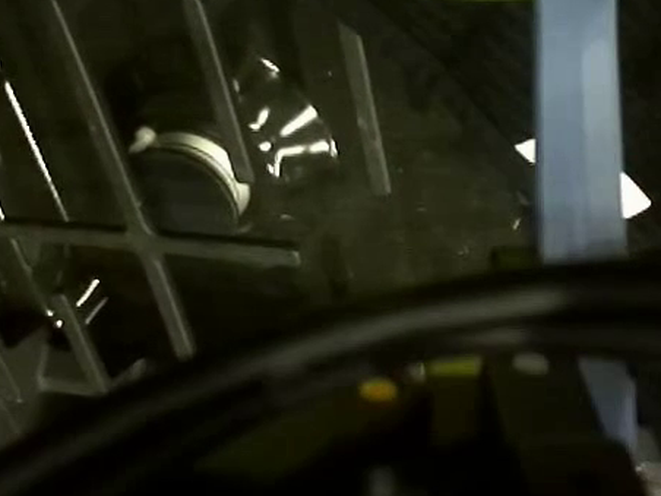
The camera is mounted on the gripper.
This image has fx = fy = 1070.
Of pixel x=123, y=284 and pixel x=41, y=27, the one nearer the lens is pixel x=41, y=27.
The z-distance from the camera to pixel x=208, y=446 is 11 cm.
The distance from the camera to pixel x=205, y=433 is 11 cm.
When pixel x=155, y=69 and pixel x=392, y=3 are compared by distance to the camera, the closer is pixel x=392, y=3.
